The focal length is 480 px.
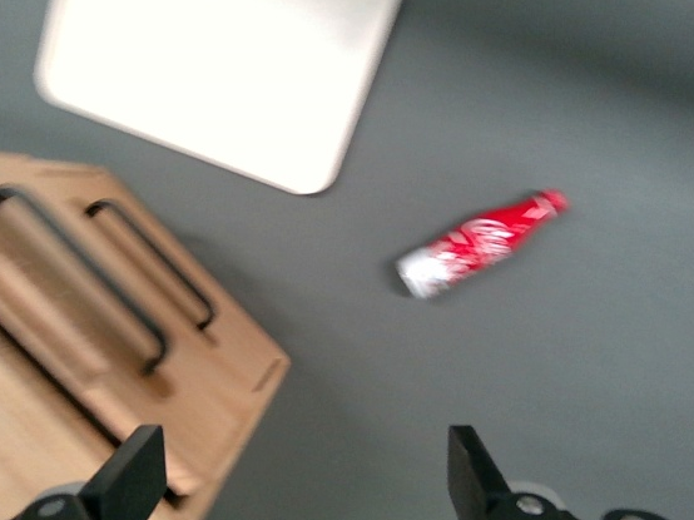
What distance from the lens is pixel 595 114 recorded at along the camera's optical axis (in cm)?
54.3

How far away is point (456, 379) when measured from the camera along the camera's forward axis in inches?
23.66

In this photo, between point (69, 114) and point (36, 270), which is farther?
point (69, 114)

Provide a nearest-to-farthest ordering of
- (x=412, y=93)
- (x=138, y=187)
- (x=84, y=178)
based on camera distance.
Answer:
1. (x=84, y=178)
2. (x=412, y=93)
3. (x=138, y=187)

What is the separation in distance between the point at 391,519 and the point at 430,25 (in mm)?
615

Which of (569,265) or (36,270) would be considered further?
(569,265)

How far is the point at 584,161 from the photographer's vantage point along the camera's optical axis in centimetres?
55.1

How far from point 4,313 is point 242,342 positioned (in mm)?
271

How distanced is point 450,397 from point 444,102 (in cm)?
35.6

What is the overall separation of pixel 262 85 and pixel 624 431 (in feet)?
1.99

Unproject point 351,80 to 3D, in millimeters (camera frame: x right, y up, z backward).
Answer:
(5, 205, -556)

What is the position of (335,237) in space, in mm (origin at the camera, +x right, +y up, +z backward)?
(-15, 27, -586)

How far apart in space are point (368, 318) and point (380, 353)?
0.155 ft

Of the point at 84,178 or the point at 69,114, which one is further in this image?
the point at 69,114

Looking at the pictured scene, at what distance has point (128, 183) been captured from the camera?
593mm

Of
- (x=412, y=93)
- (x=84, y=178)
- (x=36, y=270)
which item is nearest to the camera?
(x=36, y=270)

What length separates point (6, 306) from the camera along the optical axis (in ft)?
0.94

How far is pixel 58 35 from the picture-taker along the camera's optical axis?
0.57 m

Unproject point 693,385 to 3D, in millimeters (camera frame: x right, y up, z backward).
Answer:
(413, -150, -581)

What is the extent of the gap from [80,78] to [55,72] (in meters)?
0.03

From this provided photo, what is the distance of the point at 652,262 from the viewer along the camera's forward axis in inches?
22.16

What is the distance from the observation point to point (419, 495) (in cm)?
62.8

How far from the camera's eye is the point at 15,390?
0.28m
